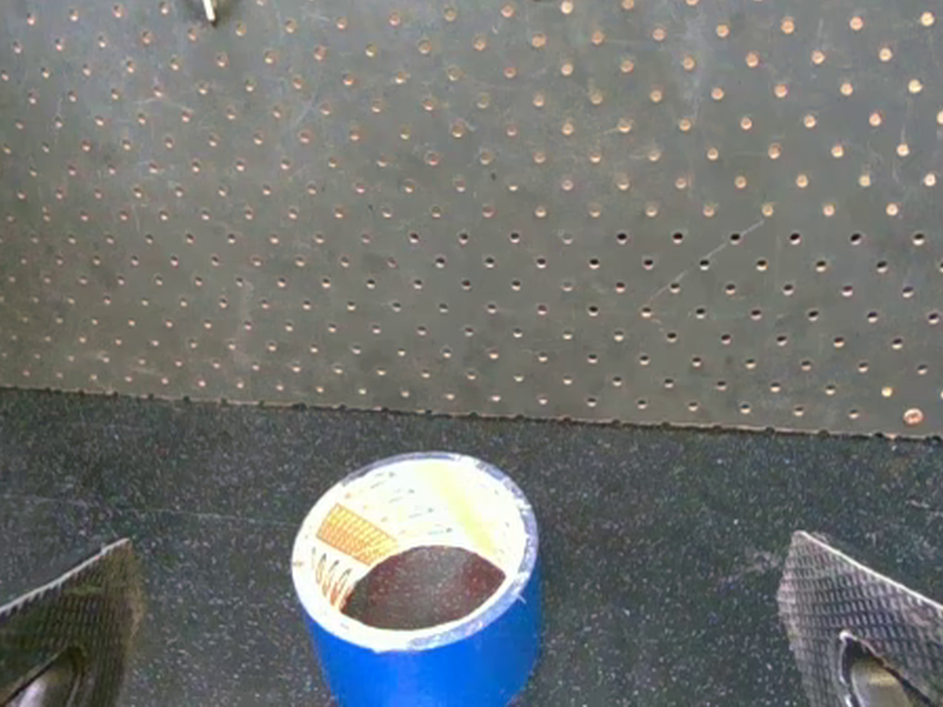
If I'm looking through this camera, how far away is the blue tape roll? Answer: 22.1 centimetres
